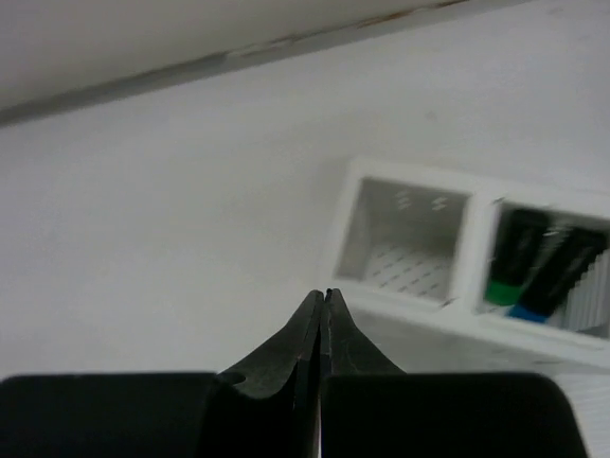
Is the green highlighter at (521, 242) right of the gripper or left of it?
(A) left (B) right
Answer: (B) right
The blue highlighter at (582, 246) left of the gripper?
(A) No (B) Yes
Answer: (A) No
Suppose you drive the end effector forward by 1.6 inches. Would you still come up short of the blue highlighter at (582, 246)?
(A) Yes (B) No
Answer: (A) Yes
